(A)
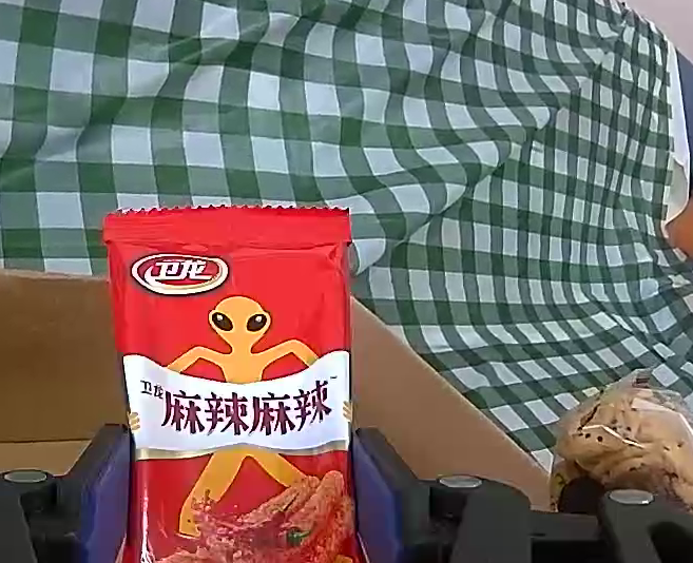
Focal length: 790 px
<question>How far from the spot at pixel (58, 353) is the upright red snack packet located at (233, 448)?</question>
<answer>Approximately 243 mm.</answer>
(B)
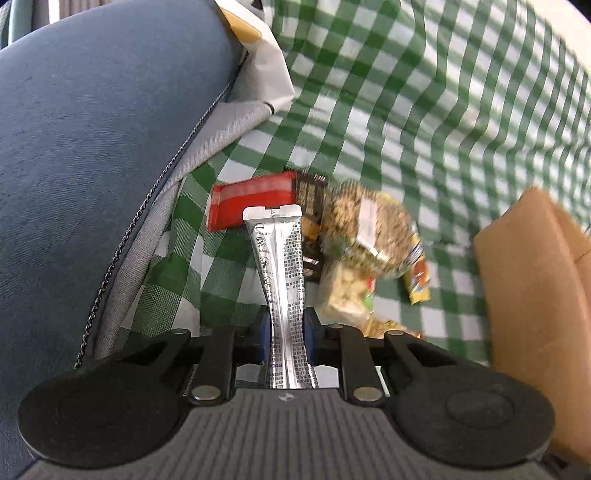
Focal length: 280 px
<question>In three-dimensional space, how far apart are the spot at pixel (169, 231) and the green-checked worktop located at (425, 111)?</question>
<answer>Somewhere around 439 mm.</answer>
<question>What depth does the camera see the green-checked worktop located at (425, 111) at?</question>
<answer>Looks like 389 mm.</answer>
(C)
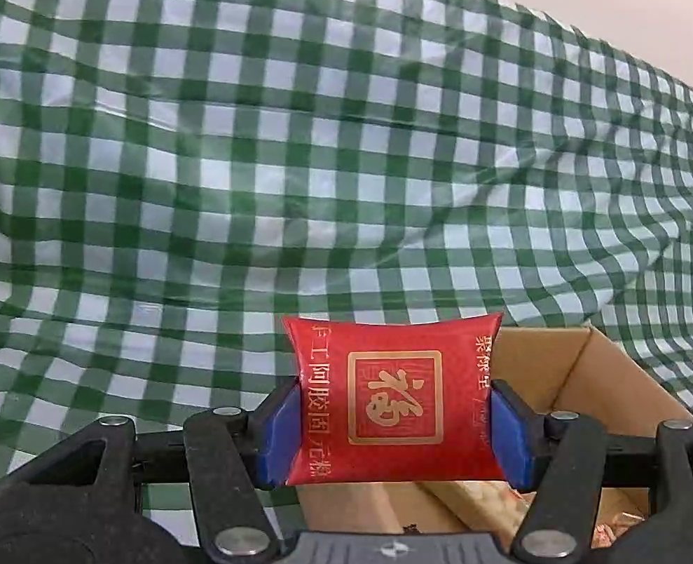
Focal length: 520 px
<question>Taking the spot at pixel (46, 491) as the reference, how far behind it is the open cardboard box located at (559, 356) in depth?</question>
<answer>Just about 402 mm.</answer>
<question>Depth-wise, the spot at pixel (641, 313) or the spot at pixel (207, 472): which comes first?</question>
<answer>Going with the spot at pixel (207, 472).</answer>
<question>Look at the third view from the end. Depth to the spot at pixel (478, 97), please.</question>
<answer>Close to 850 mm.</answer>
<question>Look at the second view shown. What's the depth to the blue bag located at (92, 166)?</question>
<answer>That's 112 mm.</answer>
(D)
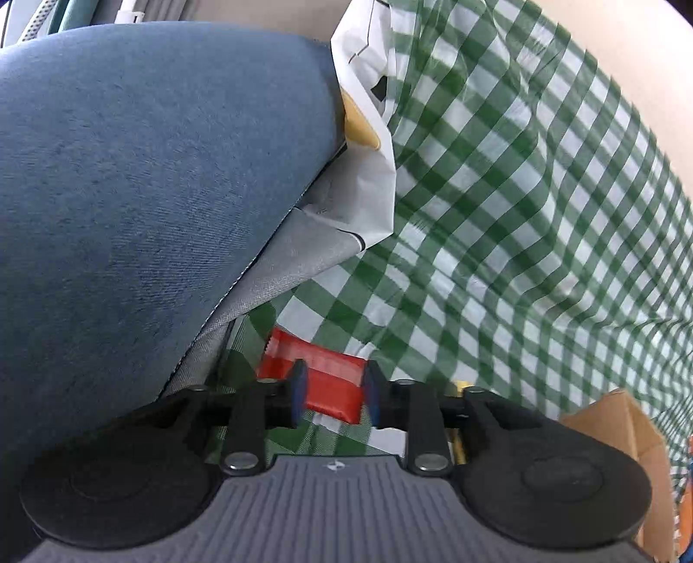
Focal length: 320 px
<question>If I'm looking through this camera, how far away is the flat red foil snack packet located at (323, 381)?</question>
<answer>About 226 mm from the camera.</answer>
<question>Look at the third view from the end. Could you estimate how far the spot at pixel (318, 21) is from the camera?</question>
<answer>Around 305 mm.</answer>
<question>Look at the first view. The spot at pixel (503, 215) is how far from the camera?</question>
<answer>That's 941 mm.</answer>
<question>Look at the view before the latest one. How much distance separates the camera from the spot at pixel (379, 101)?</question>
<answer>I'd estimate 588 mm.</answer>
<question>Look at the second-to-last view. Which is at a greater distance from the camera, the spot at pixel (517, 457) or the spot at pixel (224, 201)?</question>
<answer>The spot at pixel (224, 201) is deeper.</answer>
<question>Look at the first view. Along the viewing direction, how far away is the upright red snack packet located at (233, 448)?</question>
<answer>That's 151 mm.</answer>
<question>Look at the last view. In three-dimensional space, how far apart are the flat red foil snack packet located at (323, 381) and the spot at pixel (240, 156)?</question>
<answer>Just about 162 mm.</answer>
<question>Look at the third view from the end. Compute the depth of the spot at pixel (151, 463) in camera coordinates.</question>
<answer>Its depth is about 34 mm.</answer>
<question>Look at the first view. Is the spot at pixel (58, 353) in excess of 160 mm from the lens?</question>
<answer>yep</answer>
